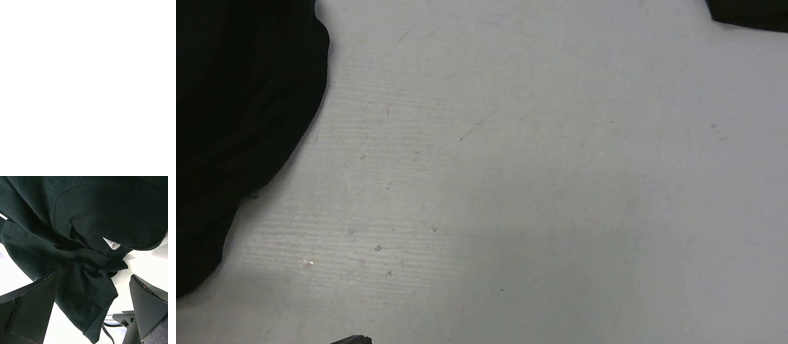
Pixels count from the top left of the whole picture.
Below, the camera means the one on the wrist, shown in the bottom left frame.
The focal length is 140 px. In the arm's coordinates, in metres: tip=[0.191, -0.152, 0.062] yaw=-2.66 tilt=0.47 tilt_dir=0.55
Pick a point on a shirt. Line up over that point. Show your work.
Shirt: at (84, 291)
Going straight down, the gripper lands at: (111, 248)
Gap right in the picture: about -0.019 m
Gap up in the picture: about -0.062 m
Picture right, in the arm's axes = (cos(yaw), sin(yaw)) = (cos(-2.66), sin(-2.66)) = (-0.886, -0.463)
Picture up, in the arm's axes = (-sin(yaw), cos(yaw)) = (0.463, -0.886)
Move = gap right * picture right + gap up * picture up = -0.019 * (-0.886, -0.463) + (-0.062) * (0.463, -0.886) = (-0.012, 0.064) m
Target = tip + move = (0.191, -0.152) + (-0.012, 0.064) = (0.179, -0.088) m
Length of the move = sqrt((-0.012)^2 + 0.064^2) = 0.065 m
Lined up before moving (within 0.02 m)? 0.065 >= 0.02, so no
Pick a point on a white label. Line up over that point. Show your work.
White label: at (111, 243)
Going straight down, the gripper lands at: (111, 248)
Gap right in the picture: about 0.008 m
Gap up in the picture: about 0.030 m
Picture right, in the arm's axes = (cos(yaw), sin(yaw)) = (cos(-2.66), sin(-2.66)) = (-0.886, -0.463)
Picture up, in the arm's axes = (-sin(yaw), cos(yaw)) = (0.463, -0.886)
Move = gap right * picture right + gap up * picture up = 0.008 * (-0.886, -0.463) + 0.030 * (0.463, -0.886) = (0.007, -0.030) m
Target = tip + move = (0.191, -0.152) + (0.007, -0.030) = (0.198, -0.182) m
Length of the move = sqrt(0.007^2 + (-0.030)^2) = 0.031 m
Lined up before moving (within 0.02 m)? 0.031 >= 0.02, so no
